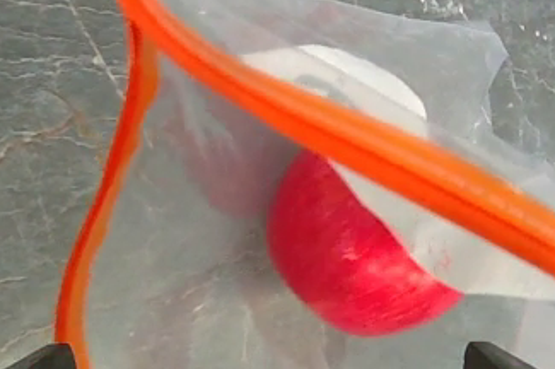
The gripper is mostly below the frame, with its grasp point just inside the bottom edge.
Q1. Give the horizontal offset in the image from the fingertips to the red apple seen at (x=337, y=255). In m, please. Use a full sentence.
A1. Taken left-right from the claw, the red apple seen at (x=337, y=255) is located 0.024 meters to the right.

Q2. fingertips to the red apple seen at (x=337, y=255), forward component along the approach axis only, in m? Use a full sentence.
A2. The approach-axis offset between the TCP and the red apple seen at (x=337, y=255) is 0.075 meters.

